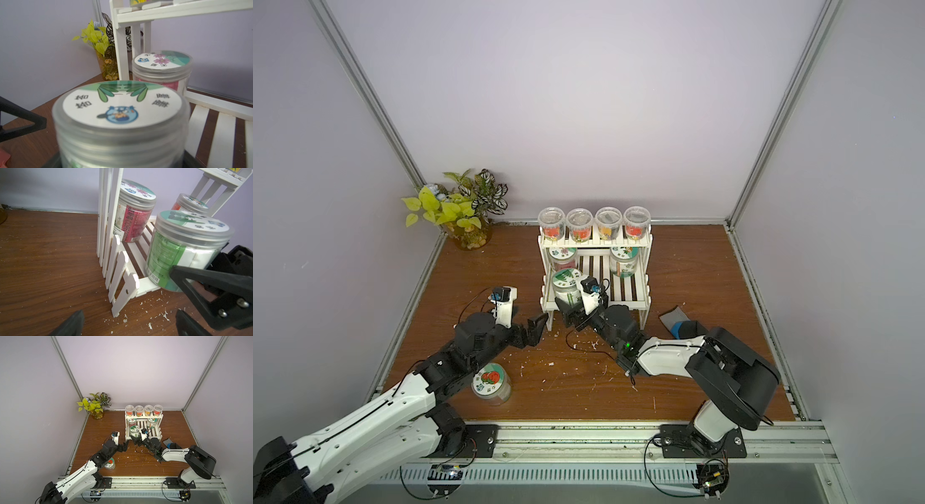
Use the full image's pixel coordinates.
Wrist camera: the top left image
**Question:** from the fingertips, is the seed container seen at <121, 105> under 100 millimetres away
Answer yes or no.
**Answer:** yes

